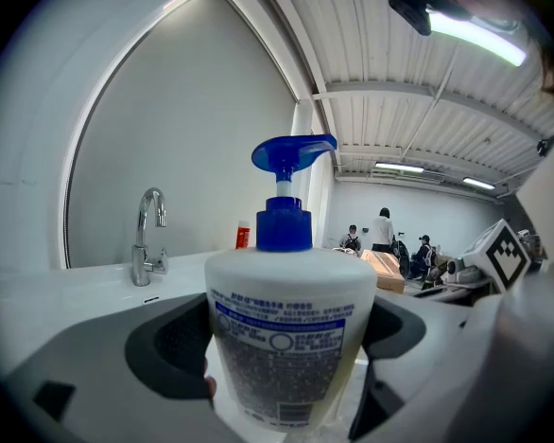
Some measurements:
**Question:** Guess how far the point at x=396, y=154 is from the lens. (Unit: m) Answer in a sentence.
**Answer:** I'd say 2.37 m.

**Question:** At what distance from the camera does the point at x=344, y=100 appear? (Unit: m) Answer in a sentence.
**Answer:** The point at x=344, y=100 sits about 1.66 m away.

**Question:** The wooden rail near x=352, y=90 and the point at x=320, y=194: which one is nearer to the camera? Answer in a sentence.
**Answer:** I don't see any wooden rail in this image.

**Question:** What's the distance from my viewpoint to the bottle near x=288, y=348? (Unit: m) Tell me briefly.
**Answer:** 0.05 m.

